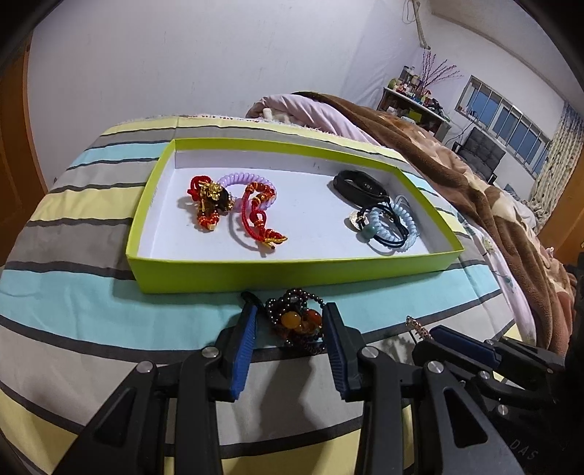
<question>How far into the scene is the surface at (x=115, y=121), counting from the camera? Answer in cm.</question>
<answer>Around 71.1 centimeters.</answer>
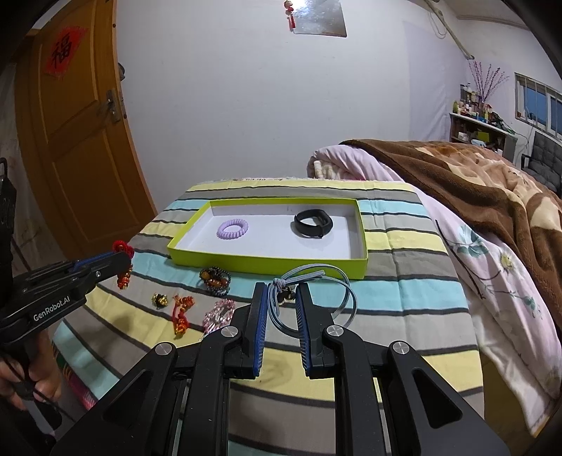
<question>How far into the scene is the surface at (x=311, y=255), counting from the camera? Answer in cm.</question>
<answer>Around 29.3 centimeters.</answer>
